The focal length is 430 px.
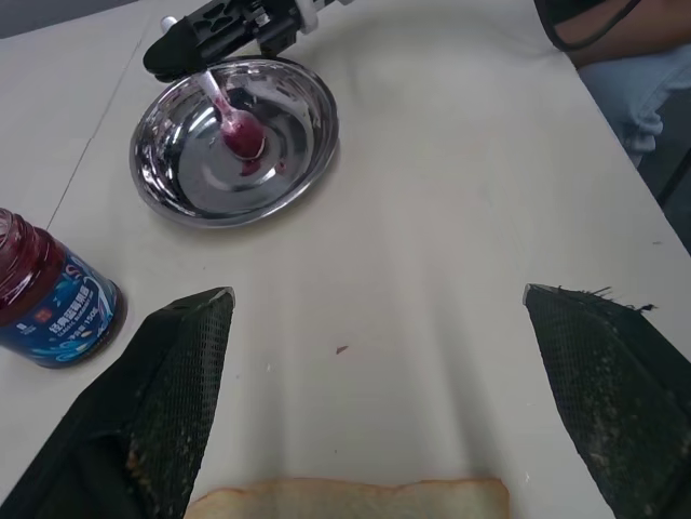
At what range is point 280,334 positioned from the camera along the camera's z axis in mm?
219

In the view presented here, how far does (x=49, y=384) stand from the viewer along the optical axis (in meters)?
0.237

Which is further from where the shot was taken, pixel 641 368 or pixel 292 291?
pixel 292 291

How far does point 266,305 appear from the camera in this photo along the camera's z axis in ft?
0.760

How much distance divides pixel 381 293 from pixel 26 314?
17.0 cm

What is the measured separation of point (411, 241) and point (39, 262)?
0.184 metres

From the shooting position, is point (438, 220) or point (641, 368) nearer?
point (641, 368)

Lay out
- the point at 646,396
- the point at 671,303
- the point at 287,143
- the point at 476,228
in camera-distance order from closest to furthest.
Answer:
1. the point at 646,396
2. the point at 671,303
3. the point at 476,228
4. the point at 287,143

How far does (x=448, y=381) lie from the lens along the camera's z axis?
18.6 cm

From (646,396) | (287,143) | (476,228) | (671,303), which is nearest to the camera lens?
(646,396)

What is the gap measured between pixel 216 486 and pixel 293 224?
145 millimetres

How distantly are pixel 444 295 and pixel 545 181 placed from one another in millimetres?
92

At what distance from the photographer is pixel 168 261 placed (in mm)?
269

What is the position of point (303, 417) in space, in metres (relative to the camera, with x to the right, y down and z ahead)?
(-0.017, 0.068, 0.192)

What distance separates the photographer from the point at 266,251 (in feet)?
0.832

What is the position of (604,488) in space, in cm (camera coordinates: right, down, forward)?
(4.5, 3.8, 7.3)

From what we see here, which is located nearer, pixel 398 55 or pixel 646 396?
pixel 646 396

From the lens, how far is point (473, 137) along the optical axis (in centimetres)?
26.6

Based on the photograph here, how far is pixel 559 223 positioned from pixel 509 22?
20.0cm

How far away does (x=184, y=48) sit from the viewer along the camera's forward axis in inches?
10.71

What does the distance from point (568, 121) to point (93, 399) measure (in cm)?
28.4

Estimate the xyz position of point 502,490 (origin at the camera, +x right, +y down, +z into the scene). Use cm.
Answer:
(5.8, 8.2, 15.5)

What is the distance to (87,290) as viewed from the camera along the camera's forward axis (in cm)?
22.5
